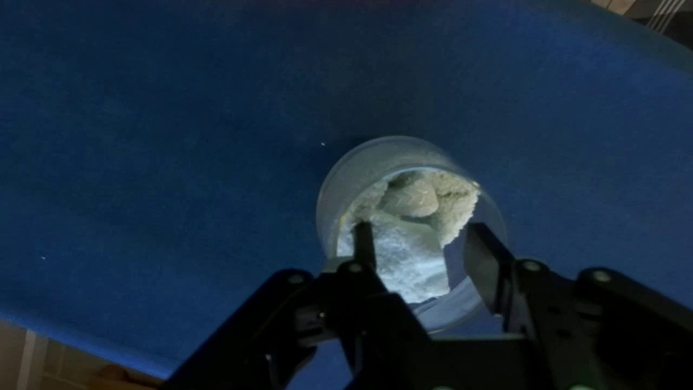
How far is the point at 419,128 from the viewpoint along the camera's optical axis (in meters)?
0.25

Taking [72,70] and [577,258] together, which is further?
[577,258]

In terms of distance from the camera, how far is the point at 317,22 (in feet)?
0.77

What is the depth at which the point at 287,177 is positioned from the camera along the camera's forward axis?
257mm

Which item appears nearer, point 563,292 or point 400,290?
point 563,292

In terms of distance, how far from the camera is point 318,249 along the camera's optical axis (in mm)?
267

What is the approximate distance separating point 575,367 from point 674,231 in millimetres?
259

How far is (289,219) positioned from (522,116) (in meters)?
0.16

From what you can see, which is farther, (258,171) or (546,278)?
(258,171)

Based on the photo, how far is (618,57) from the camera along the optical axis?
0.24 metres

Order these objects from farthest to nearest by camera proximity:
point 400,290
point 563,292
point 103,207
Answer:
1. point 103,207
2. point 400,290
3. point 563,292

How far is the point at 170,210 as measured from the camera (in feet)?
0.86

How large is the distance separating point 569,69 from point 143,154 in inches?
10.60

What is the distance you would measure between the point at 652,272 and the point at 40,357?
166.9 cm

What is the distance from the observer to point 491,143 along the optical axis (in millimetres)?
252

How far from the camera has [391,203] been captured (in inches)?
6.99

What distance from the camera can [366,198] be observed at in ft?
0.53

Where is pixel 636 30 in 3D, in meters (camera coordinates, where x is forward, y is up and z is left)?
(0.238, 0.100, -0.172)

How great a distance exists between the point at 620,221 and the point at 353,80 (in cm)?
19.9

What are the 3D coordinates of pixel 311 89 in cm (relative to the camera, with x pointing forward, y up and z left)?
(24.5, 6.6, 2.3)

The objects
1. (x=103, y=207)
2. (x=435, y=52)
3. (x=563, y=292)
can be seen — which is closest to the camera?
(x=563, y=292)

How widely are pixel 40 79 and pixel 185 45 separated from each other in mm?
92

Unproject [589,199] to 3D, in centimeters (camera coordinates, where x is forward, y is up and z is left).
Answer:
(26.1, -0.1, -15.8)
